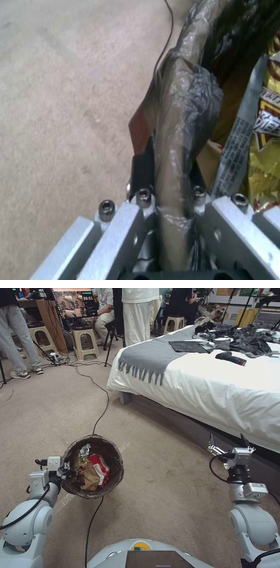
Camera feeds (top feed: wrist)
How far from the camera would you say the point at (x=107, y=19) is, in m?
1.036 m from the camera.
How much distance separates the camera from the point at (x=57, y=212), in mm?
Around 508 mm.
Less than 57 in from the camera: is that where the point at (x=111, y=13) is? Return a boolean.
True
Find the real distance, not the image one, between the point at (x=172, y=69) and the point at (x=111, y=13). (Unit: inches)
I'd say 42.4 in.
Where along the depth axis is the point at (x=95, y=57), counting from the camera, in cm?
About 86.1 cm from the camera.
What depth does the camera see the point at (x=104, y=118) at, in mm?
The point at (x=104, y=118) sits about 664 mm away.
